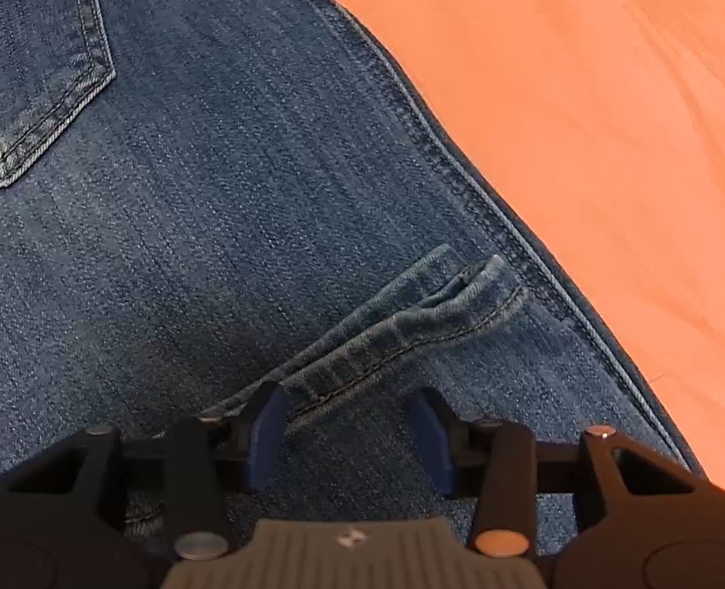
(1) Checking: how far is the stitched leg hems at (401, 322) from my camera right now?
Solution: 14.6 centimetres, roughly.
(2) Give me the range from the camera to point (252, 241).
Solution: About 14.4 centimetres from the camera.
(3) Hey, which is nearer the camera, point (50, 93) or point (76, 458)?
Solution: That's point (76, 458).
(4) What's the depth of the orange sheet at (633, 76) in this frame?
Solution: 22.9 centimetres from the camera.
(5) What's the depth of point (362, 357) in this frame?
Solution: I'd say 14.1 centimetres.
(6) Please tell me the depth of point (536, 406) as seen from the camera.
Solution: The depth is 14.9 centimetres.
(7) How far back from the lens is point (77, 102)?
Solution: About 14.4 centimetres from the camera.
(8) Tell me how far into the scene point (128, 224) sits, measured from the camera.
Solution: The camera is 13.7 centimetres from point (128, 224).
